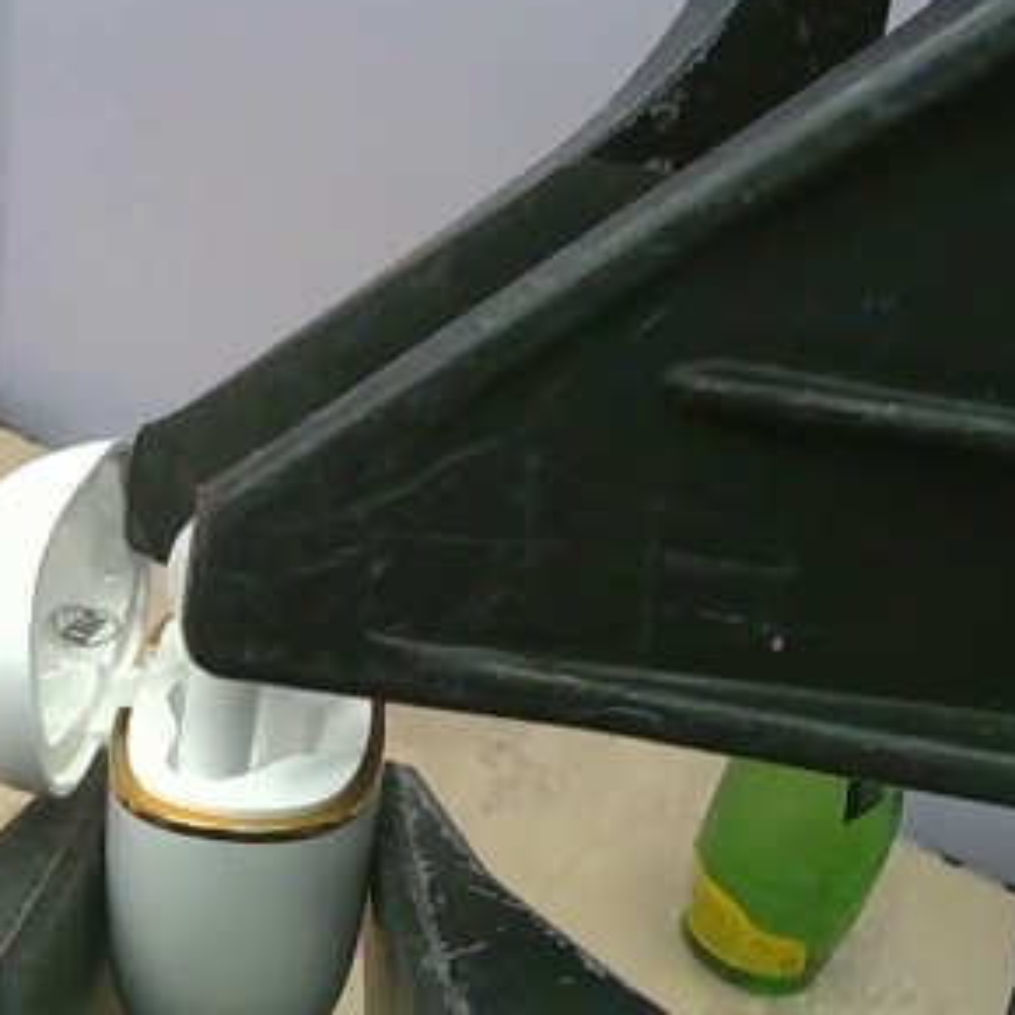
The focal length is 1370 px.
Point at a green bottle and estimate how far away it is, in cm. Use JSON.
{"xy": [796, 845], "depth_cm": 50.2}
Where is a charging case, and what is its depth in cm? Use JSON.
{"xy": [40, 670], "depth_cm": 10.4}
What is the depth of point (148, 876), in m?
0.105
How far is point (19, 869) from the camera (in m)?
0.108
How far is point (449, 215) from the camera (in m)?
0.717
